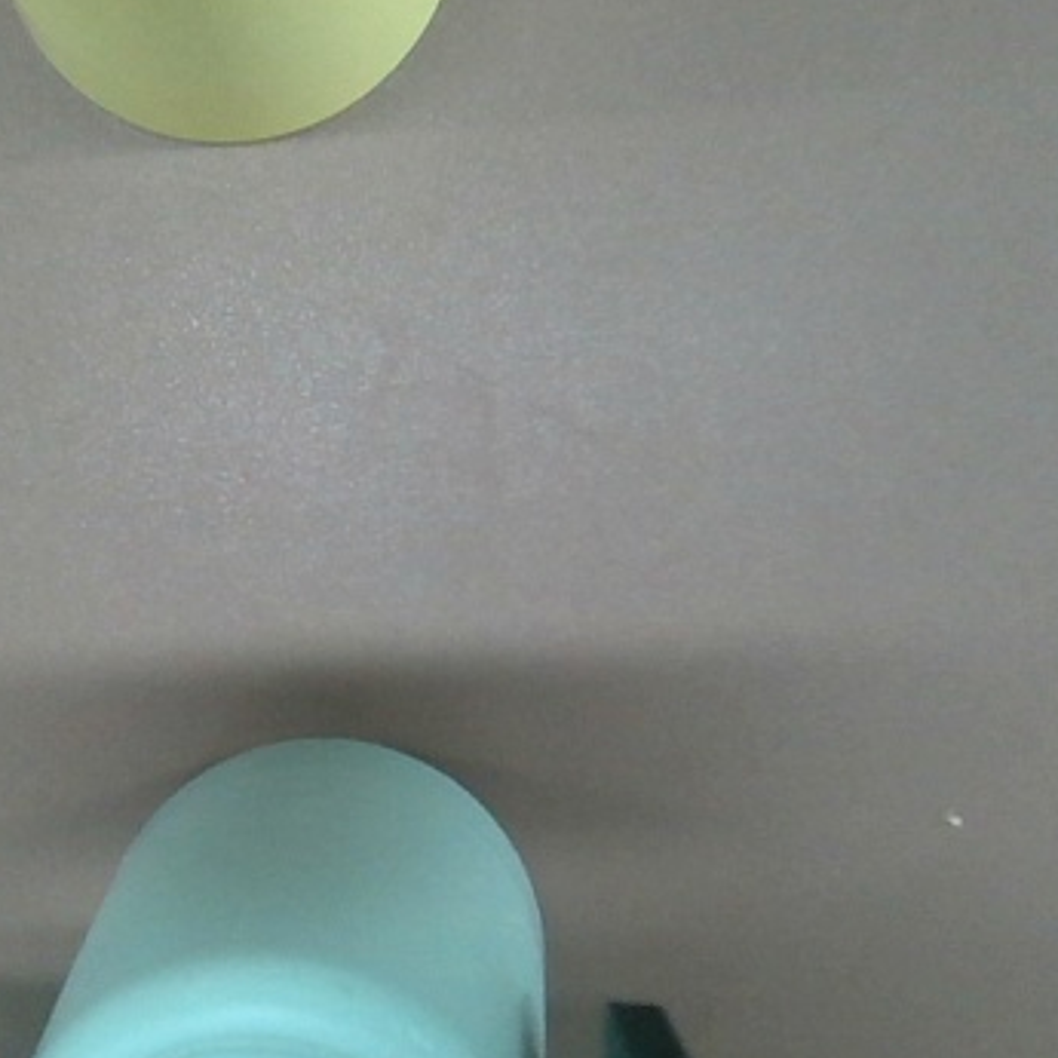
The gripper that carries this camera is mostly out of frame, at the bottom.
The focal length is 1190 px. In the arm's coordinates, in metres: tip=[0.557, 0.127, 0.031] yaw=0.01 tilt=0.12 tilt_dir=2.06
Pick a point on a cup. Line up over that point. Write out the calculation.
Cup: at (289, 998)
Where the gripper would land: (279, 1037)
Gap right in the picture: about 0.007 m
Gap up in the picture: about 0.022 m
Picture right, in the arm's axes = (cos(yaw), sin(yaw)) = (cos(0.01), sin(0.01)) = (1.000, 0.010)
Picture up, in the arm's axes = (-sin(yaw), cos(yaw)) = (-0.010, 1.000)
Move = gap right * picture right + gap up * picture up = 0.007 * (1.000, 0.010) + 0.022 * (-0.010, 1.000) = (0.007, 0.022) m
Goal = tip + move = (0.557, 0.127) + (0.007, 0.022) = (0.564, 0.149) m
Distance to move = sqrt(0.007^2 + 0.022^2) = 0.023 m
Lined up before moving (within 0.02 m)? 0.023 >= 0.02, so no
